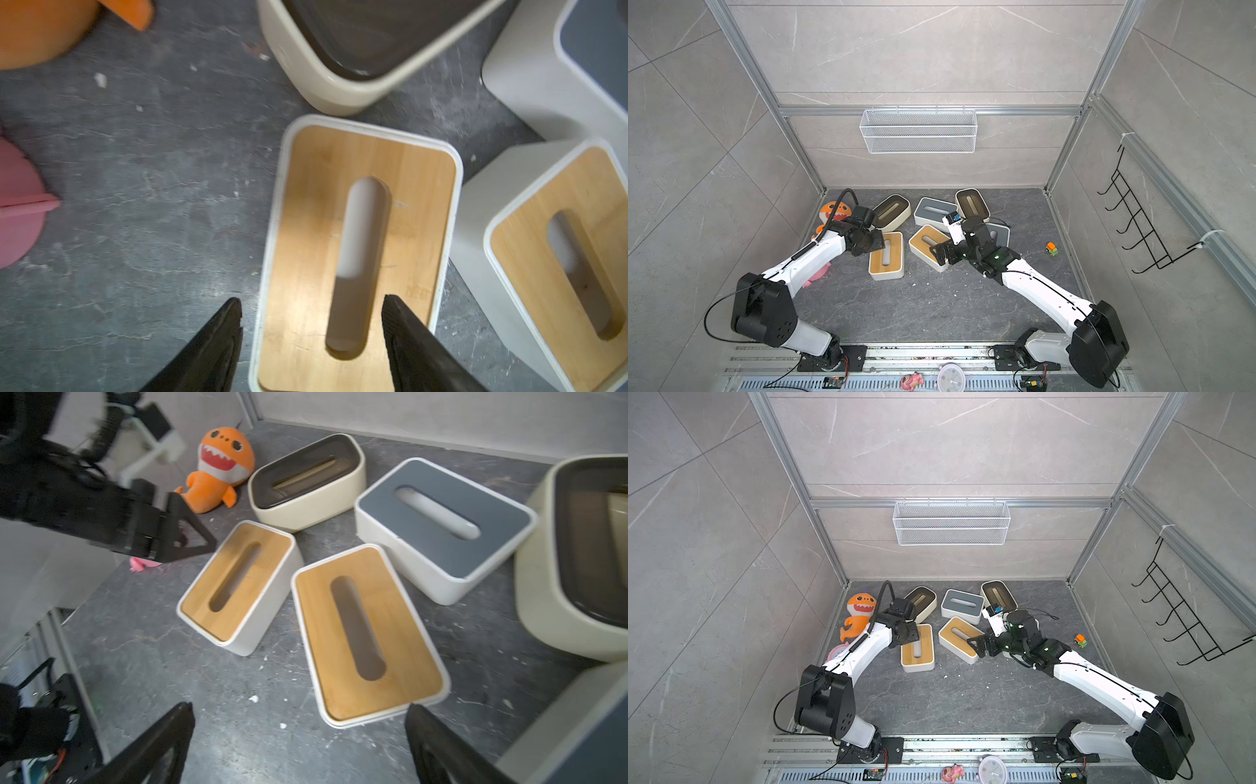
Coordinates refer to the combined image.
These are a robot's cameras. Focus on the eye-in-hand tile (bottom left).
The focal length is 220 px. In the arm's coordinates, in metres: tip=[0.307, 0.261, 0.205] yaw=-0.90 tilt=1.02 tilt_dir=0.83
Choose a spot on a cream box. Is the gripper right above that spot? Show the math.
Cream box: at (306, 514)
Going straight down, the gripper lands at: (341, 722)
Offset right in the picture ≈ -0.035 m
Offset up in the picture ≈ 0.283 m
Picture right, in the arm's axes = (cos(yaw), sin(yaw)) = (cos(-0.90), sin(-0.90)) = (0.622, -0.783)
Picture up, in the arm's axes = (-sin(yaw), cos(yaw)) = (0.783, 0.622)
Move = offset right · picture right + offset up · picture up = -0.035 · (0.622, -0.783) + 0.283 · (0.783, 0.622) = (0.200, 0.203) m
Goal = tip + move = (0.307, 0.261) + (0.200, 0.203) = (0.507, 0.464) m
Distance to move = √(0.200² + 0.203²) = 0.285 m
Lined up (within 0.02 m)? 0.285 ≥ 0.02, so no
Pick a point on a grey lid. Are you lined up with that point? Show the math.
Grey lid: at (442, 544)
Going straight down, the gripper lands at: (341, 722)
Offset right in the picture ≈ 0.134 m
Offset up in the picture ≈ 0.168 m
Picture right, in the arm's axes = (cos(yaw), sin(yaw)) = (cos(-0.90), sin(-0.90)) = (0.622, -0.783)
Picture up, in the arm's axes = (-sin(yaw), cos(yaw)) = (0.783, 0.622)
Move = offset right · picture right + offset up · picture up = 0.134 · (0.622, -0.783) + 0.168 · (0.783, 0.622) = (0.215, 0.000) m
Goal = tip + move = (0.307, 0.261) + (0.215, 0.000) = (0.522, 0.261) m
Distance to move = √(0.215² + 0.000²) = 0.215 m
Lined up (within 0.02 m)? 0.215 ≥ 0.02, so no
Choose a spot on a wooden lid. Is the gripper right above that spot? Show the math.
Wooden lid: at (255, 585)
Going straight down, the gripper lands at: (341, 722)
Offset right in the picture ≈ -0.109 m
Offset up in the picture ≈ 0.158 m
Picture right, in the arm's axes = (cos(yaw), sin(yaw)) = (cos(-0.90), sin(-0.90)) = (0.622, -0.783)
Picture up, in the arm's axes = (-sin(yaw), cos(yaw)) = (0.783, 0.622)
Move = offset right · picture right + offset up · picture up = -0.109 · (0.622, -0.783) + 0.158 · (0.783, 0.622) = (0.056, 0.184) m
Goal = tip + move = (0.307, 0.261) + (0.056, 0.184) = (0.363, 0.445) m
Distance to move = √(0.056² + 0.184²) = 0.192 m
Lined up (within 0.02 m)? 0.192 ≥ 0.02, so no
